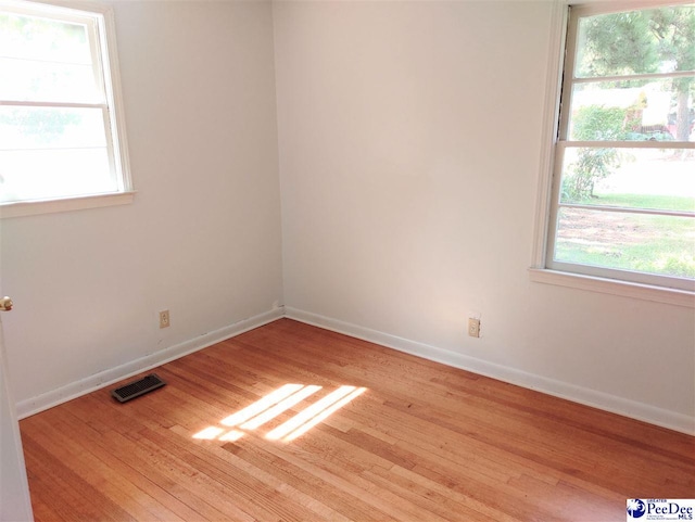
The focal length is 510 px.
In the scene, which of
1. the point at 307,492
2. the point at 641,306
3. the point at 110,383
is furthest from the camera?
the point at 110,383

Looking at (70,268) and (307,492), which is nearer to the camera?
(307,492)

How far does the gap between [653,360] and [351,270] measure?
6.32 feet

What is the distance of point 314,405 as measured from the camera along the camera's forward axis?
281 cm

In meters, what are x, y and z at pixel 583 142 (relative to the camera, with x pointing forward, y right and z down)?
(2.62, 1.21, -0.61)

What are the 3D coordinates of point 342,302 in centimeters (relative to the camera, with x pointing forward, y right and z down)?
(379, -4, 31)

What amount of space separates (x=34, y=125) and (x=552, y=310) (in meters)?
2.91

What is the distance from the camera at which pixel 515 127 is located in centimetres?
279

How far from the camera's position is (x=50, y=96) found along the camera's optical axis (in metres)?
2.66

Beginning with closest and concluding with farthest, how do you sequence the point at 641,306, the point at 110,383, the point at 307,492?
the point at 307,492, the point at 641,306, the point at 110,383

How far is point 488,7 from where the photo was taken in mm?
2742

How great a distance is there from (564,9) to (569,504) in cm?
228

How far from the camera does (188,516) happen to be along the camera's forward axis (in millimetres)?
2010

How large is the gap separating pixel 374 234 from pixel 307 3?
5.31 ft

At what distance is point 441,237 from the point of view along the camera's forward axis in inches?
125

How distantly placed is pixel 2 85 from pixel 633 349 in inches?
134

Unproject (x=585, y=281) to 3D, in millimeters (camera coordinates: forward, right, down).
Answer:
(2693, 1256, 109)

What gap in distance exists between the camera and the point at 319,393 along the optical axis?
2.94 metres

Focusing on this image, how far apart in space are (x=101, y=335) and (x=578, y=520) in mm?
2620

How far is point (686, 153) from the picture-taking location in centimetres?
238

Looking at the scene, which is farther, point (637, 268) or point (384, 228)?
point (384, 228)

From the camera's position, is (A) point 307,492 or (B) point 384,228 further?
(B) point 384,228

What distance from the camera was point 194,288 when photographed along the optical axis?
3.47 m
